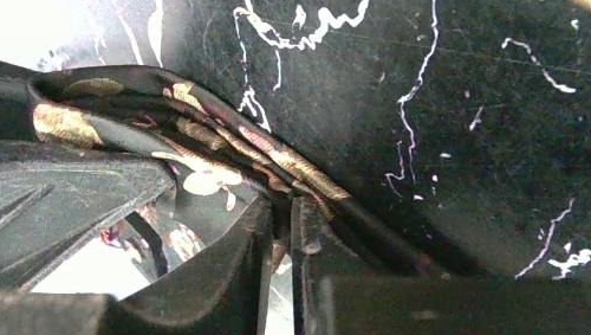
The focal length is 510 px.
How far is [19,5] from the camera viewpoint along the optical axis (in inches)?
10.19

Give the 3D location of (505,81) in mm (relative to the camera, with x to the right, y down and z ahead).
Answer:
(35, -14, 84)

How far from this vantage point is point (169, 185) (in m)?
0.162

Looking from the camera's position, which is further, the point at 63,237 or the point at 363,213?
the point at 63,237

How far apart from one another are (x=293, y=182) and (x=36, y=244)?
0.082 m

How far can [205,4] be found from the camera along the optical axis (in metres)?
0.136

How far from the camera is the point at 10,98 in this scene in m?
0.166

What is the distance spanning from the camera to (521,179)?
0.093 metres

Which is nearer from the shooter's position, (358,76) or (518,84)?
(518,84)

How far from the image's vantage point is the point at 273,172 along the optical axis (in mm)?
152

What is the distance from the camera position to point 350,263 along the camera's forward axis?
94 millimetres

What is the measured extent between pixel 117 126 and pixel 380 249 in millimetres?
85

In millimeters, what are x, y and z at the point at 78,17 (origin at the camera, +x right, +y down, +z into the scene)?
(-89, -62, 209)

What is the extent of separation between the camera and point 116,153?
15.7 centimetres

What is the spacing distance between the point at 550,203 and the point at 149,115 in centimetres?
12.1

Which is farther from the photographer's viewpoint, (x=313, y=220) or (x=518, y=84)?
(x=313, y=220)

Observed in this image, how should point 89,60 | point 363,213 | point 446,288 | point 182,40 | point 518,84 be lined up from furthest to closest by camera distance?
1. point 89,60
2. point 182,40
3. point 363,213
4. point 518,84
5. point 446,288

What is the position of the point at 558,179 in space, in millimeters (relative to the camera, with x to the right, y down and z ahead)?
(45, 2, 87)

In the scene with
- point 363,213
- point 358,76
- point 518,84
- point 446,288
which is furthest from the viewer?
point 363,213

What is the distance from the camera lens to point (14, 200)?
0.479 ft

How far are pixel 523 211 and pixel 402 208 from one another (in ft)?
0.105

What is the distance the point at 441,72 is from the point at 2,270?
0.145m
